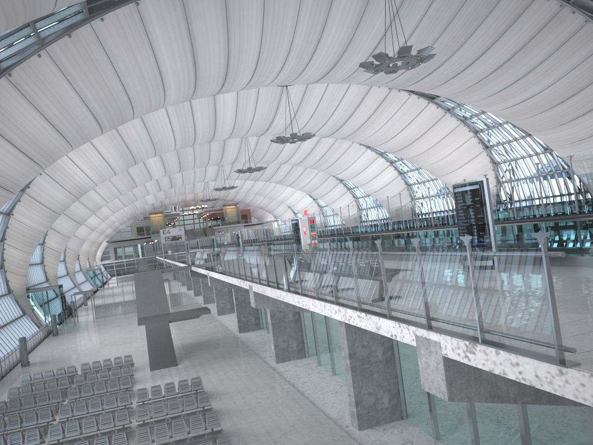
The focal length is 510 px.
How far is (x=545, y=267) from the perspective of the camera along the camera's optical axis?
407 centimetres

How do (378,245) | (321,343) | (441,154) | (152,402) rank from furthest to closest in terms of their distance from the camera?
(441,154) → (321,343) → (152,402) → (378,245)

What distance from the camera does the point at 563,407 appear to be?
9.89 m

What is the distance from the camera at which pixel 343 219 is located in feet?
79.3

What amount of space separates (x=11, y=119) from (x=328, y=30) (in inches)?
705

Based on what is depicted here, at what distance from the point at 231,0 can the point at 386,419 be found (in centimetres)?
2110

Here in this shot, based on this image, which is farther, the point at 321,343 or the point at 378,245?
the point at 321,343

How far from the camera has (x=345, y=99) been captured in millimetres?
49064

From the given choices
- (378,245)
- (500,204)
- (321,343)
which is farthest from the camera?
(321,343)

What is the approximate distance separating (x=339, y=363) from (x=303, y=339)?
460cm

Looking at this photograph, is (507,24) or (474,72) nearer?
(507,24)

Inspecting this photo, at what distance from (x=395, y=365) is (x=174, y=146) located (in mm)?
38668

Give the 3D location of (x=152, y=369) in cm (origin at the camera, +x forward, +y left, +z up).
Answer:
(2713, 763, -778)

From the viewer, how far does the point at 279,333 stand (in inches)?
1010

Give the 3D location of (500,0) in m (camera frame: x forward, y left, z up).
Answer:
(30.73, -12.18, 13.29)

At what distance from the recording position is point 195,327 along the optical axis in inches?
1559

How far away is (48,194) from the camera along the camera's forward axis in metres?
43.5

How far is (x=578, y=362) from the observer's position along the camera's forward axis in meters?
4.08

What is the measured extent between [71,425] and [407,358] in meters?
11.5

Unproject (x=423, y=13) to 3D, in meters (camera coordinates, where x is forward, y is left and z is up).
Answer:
(30.82, -7.59, 12.53)

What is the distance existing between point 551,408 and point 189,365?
807 inches

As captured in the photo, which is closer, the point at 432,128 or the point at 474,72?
the point at 474,72

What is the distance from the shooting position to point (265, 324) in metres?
34.2
